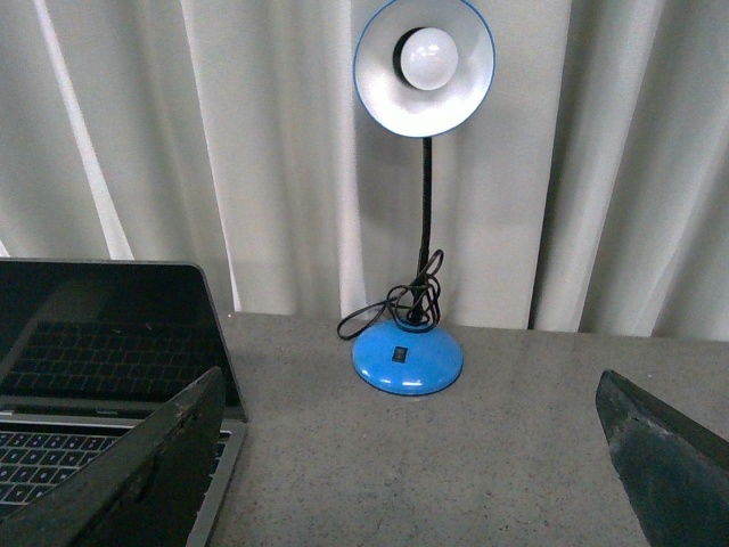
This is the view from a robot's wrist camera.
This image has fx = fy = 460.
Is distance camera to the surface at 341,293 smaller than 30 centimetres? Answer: no
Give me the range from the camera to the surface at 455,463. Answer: roughly 43.7 centimetres
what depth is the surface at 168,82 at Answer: roughly 55.5 centimetres
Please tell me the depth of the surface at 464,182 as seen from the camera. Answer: roughly 54.0 centimetres
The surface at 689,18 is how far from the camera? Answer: roughly 45.5 centimetres
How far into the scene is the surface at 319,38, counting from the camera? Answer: roughly 50.0 centimetres
